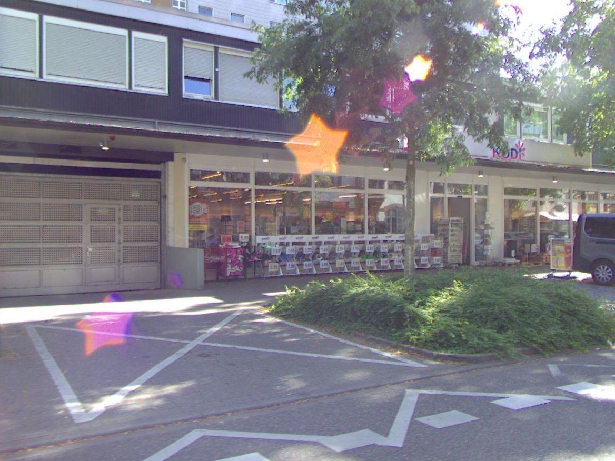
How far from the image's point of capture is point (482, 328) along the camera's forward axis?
7.09 metres

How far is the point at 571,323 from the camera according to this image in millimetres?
7908

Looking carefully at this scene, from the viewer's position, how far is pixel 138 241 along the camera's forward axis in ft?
45.1

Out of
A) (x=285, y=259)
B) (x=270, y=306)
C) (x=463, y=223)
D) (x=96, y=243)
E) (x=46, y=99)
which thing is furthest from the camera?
(x=463, y=223)

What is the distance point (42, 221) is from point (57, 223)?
37 centimetres

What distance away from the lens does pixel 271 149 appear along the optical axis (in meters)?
14.5

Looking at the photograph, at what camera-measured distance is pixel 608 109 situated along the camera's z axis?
1796 cm

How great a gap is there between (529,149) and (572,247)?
4815 mm

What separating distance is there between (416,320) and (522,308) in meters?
1.55

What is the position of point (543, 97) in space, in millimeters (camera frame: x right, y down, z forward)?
(4066, -2247, 9696)

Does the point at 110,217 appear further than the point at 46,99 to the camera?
Yes

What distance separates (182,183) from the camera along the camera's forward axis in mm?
14099

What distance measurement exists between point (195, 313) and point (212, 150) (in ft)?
21.6

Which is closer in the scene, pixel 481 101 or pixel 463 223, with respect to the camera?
pixel 481 101

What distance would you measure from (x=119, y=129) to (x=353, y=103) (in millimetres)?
5254

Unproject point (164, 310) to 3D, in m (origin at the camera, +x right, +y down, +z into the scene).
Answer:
(-2.59, 1.39, 9.12)

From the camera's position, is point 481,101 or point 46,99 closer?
point 481,101

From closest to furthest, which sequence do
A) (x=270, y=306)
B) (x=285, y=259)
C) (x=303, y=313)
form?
(x=303, y=313) → (x=270, y=306) → (x=285, y=259)

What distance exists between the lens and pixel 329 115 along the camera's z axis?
433 inches

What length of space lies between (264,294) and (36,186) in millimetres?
6377

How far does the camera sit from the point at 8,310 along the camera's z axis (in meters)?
8.55

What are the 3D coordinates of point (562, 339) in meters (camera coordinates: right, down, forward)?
(3.40, 1.42, 7.60)

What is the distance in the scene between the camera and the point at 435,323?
23.7 ft
